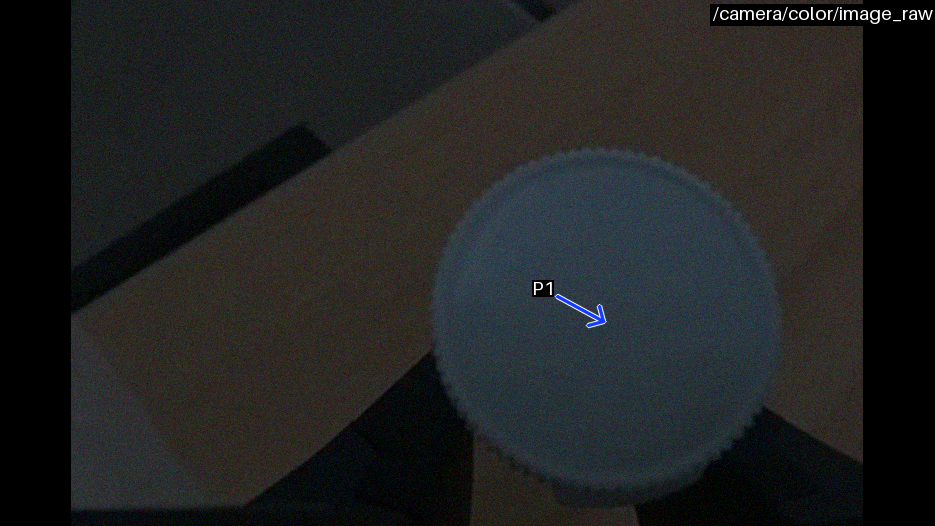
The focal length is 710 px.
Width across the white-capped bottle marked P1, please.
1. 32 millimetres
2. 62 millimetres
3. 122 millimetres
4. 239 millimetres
1. 32 millimetres
